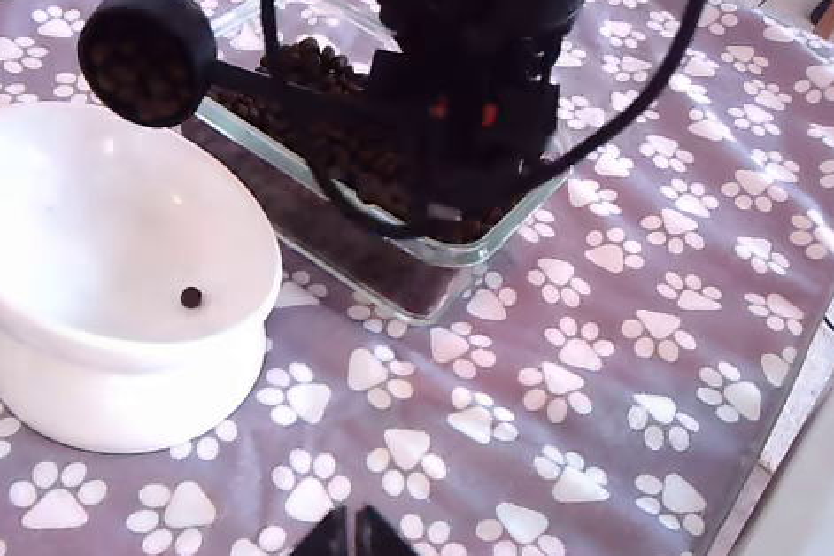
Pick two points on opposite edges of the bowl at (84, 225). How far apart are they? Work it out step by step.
Physical size: about 14.6 cm
Edges: (48, 102), (184, 441)
Size in pixels = sqrt((184 - 48)^2 + (441 - 102)^2) = 365 px
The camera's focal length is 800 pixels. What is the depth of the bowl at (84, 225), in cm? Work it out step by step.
Depth = focal length * physical size / size in pixels = 800 * 14.6 / 365 = 32.0 cm
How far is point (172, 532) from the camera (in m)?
0.306
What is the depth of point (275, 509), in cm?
31.7
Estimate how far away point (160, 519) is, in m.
0.309
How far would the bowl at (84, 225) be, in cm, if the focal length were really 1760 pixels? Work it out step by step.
Depth = focal length * physical size / size in pixels = 1760 * 14.6 / 365 = 70.4 cm
